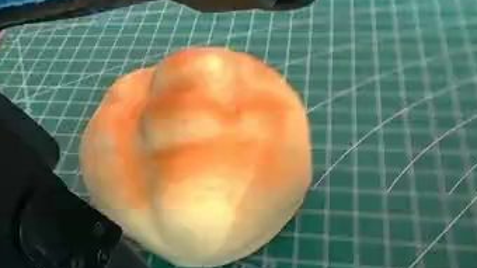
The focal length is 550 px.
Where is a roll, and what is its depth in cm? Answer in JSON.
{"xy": [198, 153], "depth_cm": 16.3}
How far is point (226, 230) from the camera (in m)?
0.163
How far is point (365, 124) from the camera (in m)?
0.216
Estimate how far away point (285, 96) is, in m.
0.180
